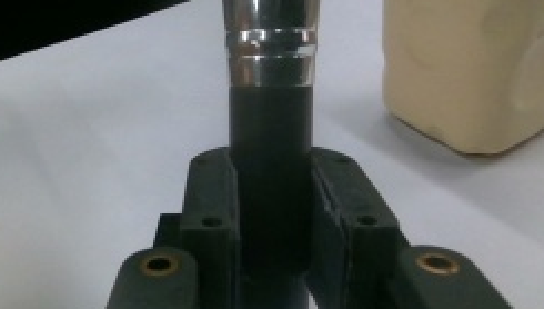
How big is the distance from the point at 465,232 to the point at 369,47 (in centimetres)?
19.7

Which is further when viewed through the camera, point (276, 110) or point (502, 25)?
point (502, 25)

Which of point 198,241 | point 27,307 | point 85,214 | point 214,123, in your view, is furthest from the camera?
point 214,123

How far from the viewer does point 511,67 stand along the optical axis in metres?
0.225

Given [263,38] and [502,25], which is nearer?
[263,38]

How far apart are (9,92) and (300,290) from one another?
1.284 ft

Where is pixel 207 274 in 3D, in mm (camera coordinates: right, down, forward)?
(-9, 17, 67)

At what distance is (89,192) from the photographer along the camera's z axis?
0.274 m

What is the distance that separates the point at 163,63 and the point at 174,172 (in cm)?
15.4

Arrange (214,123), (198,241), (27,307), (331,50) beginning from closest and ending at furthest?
1. (198,241)
2. (27,307)
3. (214,123)
4. (331,50)

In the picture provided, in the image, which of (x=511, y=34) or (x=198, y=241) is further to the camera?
(x=511, y=34)

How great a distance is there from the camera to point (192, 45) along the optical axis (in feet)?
1.401

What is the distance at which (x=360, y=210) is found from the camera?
7.2 centimetres

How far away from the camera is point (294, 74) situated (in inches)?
3.12

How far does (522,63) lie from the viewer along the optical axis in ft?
0.739

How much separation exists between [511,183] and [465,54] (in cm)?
6.8

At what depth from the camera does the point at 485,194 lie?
0.241 m

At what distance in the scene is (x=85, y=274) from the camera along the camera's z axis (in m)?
0.224

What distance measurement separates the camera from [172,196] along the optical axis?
0.262m

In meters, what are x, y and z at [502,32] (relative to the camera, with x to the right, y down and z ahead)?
(0.097, -0.052, 0.214)

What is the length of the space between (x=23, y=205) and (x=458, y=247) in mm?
233

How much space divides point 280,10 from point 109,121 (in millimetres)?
285

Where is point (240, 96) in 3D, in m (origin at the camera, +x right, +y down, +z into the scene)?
(-0.005, -0.010, 0.080)
